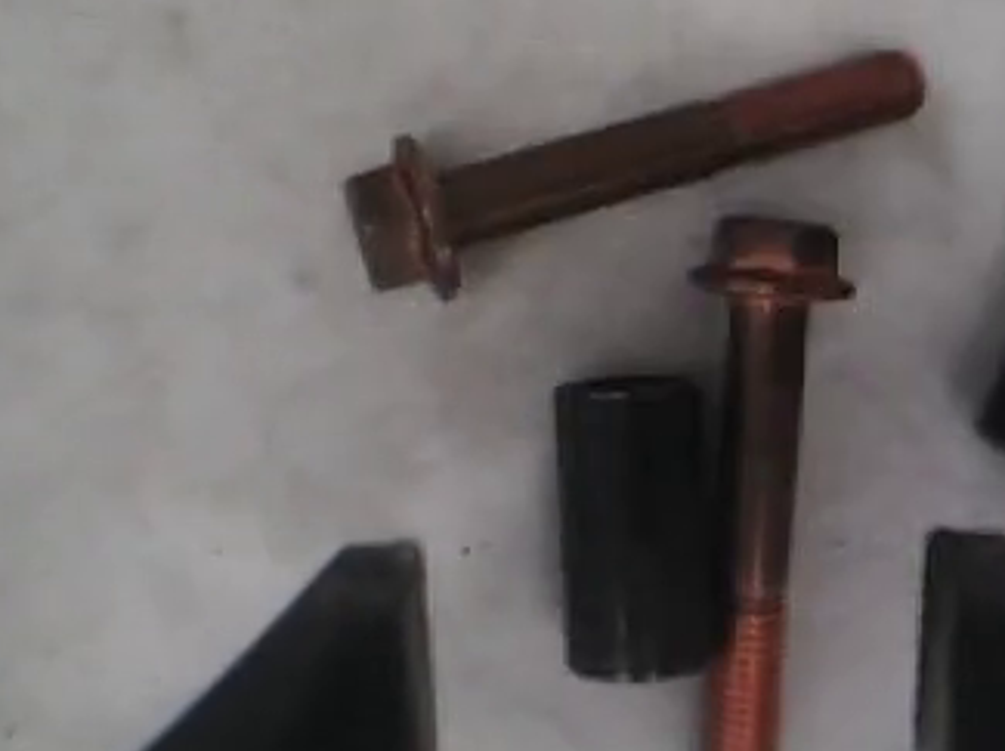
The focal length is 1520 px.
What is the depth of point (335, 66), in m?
0.20
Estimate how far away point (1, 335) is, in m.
0.19
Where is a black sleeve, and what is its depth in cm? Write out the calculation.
Location: (635, 526)
Edge pixels: (632, 374), (646, 677)
Size in the image = sqrt((646 - 632)^2 + (677 - 374)^2) = 303 px
Physical size: about 3.7 cm
Depth = focal length * physical size / size in the image = 1520 * 3.7 / 303 = 18.6 cm
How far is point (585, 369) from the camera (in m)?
0.20
